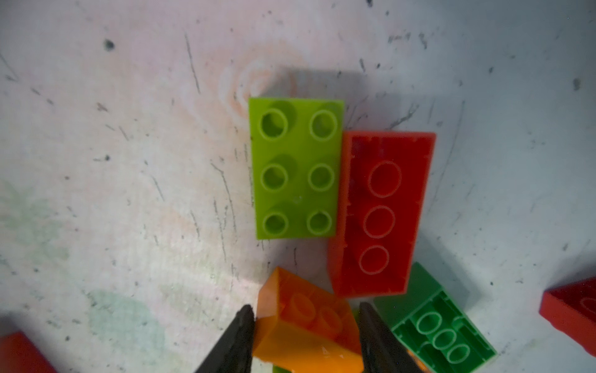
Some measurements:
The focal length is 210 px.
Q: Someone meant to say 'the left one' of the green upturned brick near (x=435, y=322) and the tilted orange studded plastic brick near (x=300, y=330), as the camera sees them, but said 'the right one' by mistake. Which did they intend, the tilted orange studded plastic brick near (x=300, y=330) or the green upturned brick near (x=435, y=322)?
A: the tilted orange studded plastic brick
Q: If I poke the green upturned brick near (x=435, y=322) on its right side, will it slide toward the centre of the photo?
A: yes
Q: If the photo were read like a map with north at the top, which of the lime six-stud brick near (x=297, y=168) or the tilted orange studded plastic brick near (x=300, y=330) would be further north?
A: the lime six-stud brick
